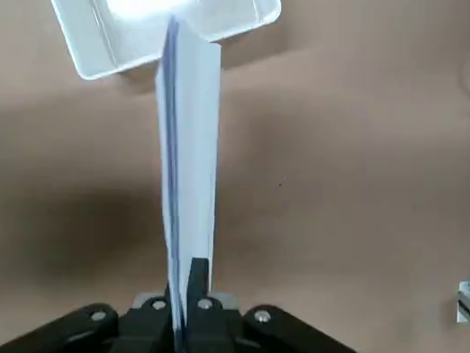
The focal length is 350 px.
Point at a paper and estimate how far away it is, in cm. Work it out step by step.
Pixel: (188, 70)
Edges: (179, 348), (189, 29)
Apparent size = √((189 - 179)² + (348 - 29)²) = 319 px
Actual size ≈ 12.2 cm
Distance = focal length × actual size / apparent size = 350 × 12.2 / 319 = 13.4 cm
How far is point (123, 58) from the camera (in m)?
0.490
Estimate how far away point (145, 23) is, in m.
0.477
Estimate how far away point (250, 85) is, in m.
0.493
